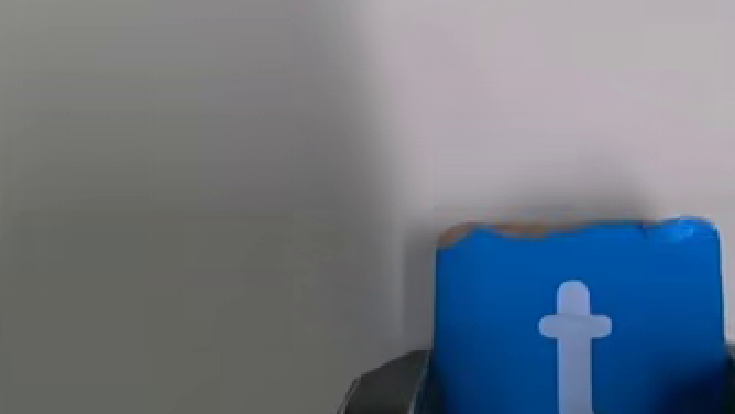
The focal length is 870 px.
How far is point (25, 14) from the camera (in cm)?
11.9
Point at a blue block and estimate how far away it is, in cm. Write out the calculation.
Position in the image: (577, 338)
Edges: (434, 363), (725, 363)
Size in the image = 725 - 434 = 291 px
Real size: about 3.1 cm
Depth = focal length * real size / size in the image = 870 * 3.1 / 291 = 9.3 cm
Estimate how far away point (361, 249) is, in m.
0.109
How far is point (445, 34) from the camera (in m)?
0.118
